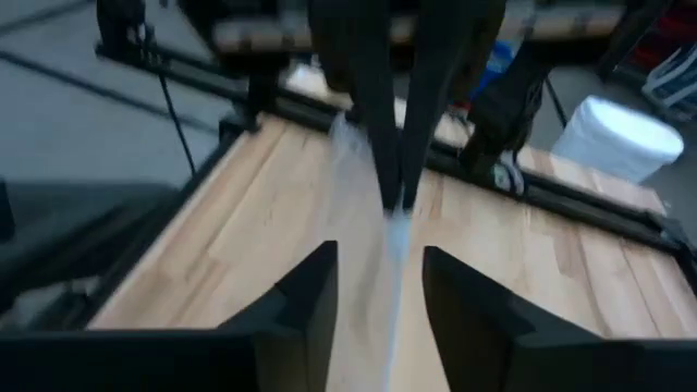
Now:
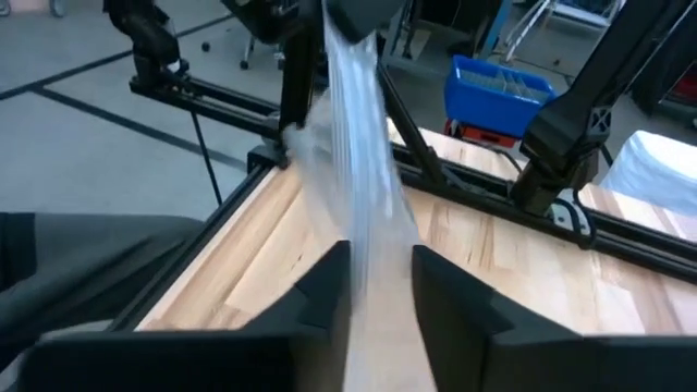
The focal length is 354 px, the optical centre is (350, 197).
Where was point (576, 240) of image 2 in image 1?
[512, 196]
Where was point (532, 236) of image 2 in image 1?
[474, 193]
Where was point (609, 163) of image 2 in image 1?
[563, 126]
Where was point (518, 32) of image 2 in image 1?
out of view
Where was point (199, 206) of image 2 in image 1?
[168, 171]
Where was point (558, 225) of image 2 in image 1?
[497, 185]
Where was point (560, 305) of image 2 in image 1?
[493, 250]
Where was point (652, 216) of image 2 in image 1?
[580, 175]
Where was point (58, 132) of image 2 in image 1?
[5, 93]
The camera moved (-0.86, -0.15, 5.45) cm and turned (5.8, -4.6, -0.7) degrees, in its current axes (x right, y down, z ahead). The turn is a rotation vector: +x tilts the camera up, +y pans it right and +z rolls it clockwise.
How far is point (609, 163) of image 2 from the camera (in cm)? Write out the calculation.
Match in image 1: (563, 126)
Lens distortion: small
Corrected for the turn = (563, 126) rotated by (-5.8, 4.6, 0.7) degrees = (601, 163)
Parallax in x = 601 - 609 = -8 px, too small to triangulate
Depth by eye ≈ 252.5 cm
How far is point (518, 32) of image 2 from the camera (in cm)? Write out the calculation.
Match in image 1: out of view, so can't triangulate
Depth by eye ≈ 410.9 cm
